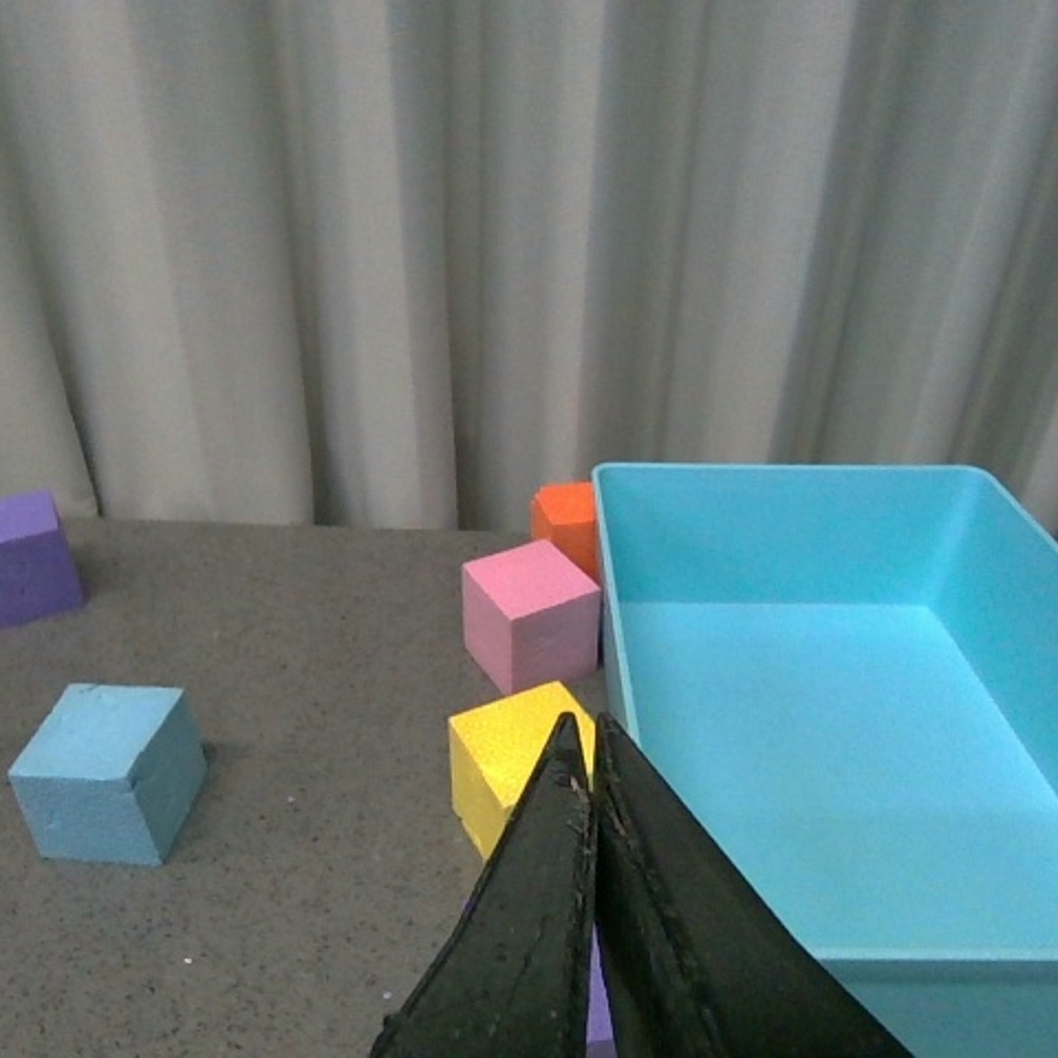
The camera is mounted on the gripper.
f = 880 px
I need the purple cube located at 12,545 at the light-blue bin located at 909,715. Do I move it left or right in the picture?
right

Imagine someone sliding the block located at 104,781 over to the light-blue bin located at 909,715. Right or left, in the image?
right

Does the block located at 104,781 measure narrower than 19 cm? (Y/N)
Y

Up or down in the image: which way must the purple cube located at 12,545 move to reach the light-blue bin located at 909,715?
down

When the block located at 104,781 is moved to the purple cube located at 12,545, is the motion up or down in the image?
up

